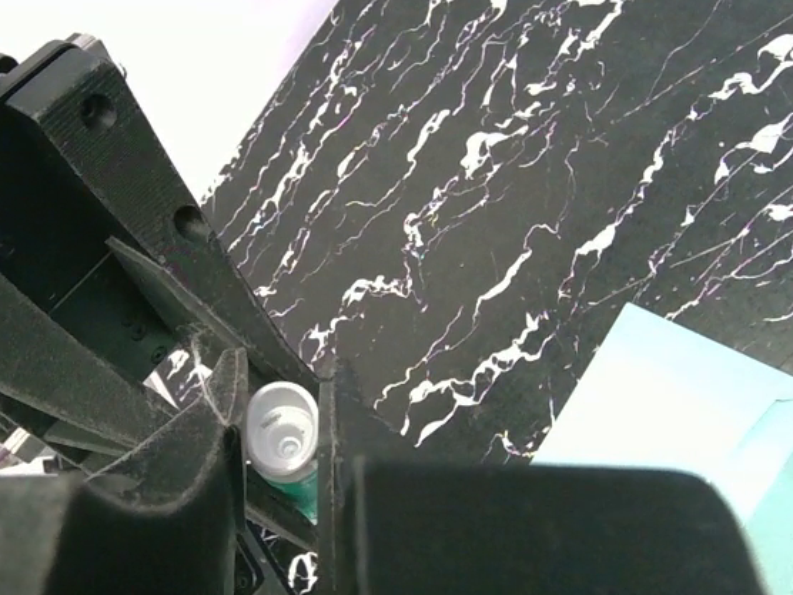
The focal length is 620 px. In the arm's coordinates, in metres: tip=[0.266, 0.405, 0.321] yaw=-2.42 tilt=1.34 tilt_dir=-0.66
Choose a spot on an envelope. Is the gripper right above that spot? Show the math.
Envelope: at (676, 405)
Where the gripper would land: (613, 474)
Offset right in the picture ~ 0.042 m
Offset up in the picture ~ 0.035 m
Picture right, in the arm's axes = (cos(yaw), sin(yaw)) = (cos(-2.42), sin(-2.42)) = (-0.751, -0.661)
Picture up, in the arm's axes = (-sin(yaw), cos(yaw)) = (0.661, -0.751)
Move = offset right * picture right + offset up * picture up = 0.042 * (-0.751, -0.661) + 0.035 * (0.661, -0.751) = (-0.008, -0.054) m
Goal = tip + move = (0.266, 0.405) + (-0.008, -0.054) = (0.258, 0.351) m
Length of the move = sqrt((-0.008)**2 + (-0.054)**2) = 0.055 m
Lined up (within 0.02 m)? 0.055 >= 0.02, so no
